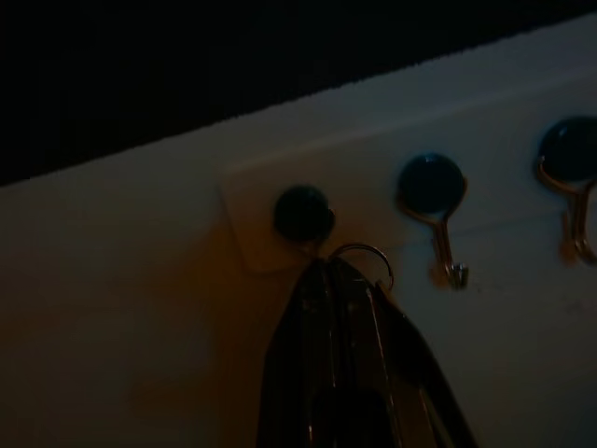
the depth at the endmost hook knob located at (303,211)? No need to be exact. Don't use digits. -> Fourteen centimetres.
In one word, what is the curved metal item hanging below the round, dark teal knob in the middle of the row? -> Hook
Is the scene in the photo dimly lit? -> Yes, it is quite dark.
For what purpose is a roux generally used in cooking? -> To thicken sauces and soups.
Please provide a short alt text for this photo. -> A dark gripper reaches toward the leftmost of three round-knobbed hooks mounted on a pale strip in dim light.
